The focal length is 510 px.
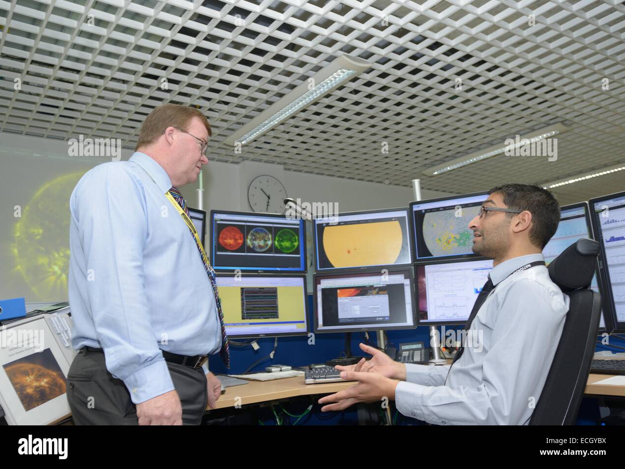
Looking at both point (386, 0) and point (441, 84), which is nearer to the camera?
point (386, 0)

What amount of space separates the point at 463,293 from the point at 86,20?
120 inches

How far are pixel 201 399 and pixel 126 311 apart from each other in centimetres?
37

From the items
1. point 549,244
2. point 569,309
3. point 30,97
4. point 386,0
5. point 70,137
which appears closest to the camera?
point 569,309

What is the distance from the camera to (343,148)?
248 inches

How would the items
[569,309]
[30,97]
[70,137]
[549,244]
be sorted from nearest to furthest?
[569,309], [549,244], [30,97], [70,137]

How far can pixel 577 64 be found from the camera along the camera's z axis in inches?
179

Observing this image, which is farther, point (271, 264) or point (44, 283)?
point (44, 283)

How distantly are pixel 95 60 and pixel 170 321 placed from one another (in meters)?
3.27

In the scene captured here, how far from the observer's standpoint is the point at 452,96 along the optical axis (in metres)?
5.05

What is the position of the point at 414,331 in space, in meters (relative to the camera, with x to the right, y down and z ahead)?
(0.57, 0.54, 2.82)

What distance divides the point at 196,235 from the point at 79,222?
0.32 metres

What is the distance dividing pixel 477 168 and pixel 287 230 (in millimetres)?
5487

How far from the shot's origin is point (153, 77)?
14.4 ft

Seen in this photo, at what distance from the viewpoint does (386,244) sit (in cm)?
263

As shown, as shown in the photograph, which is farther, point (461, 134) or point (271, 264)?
point (461, 134)

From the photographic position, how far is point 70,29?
3.64 metres

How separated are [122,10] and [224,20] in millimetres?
675

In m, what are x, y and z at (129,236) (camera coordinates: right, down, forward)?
(-0.47, 0.01, 1.29)

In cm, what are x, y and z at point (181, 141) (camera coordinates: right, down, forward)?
(-41, -29, 159)

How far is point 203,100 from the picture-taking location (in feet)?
15.6

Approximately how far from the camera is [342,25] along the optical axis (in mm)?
3717

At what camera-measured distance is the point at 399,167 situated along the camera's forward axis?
7.23 metres
